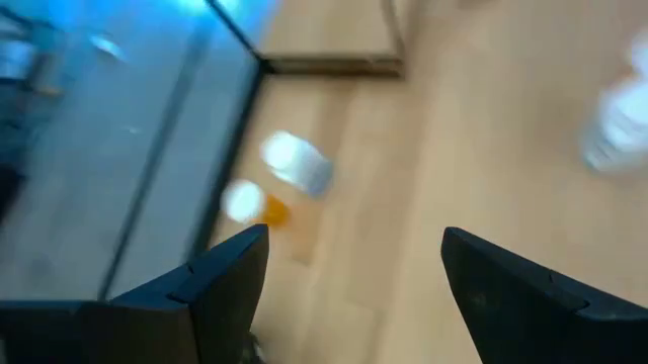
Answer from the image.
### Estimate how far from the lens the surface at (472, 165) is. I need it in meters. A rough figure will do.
roughly 0.34 m

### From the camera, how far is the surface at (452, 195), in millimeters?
roughly 342 mm

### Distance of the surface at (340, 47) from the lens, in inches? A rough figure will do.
roughly 16 in

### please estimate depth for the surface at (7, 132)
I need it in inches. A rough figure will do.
roughly 85 in

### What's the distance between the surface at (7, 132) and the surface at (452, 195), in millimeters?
roughly 2919 mm

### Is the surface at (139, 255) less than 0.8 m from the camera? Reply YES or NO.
NO

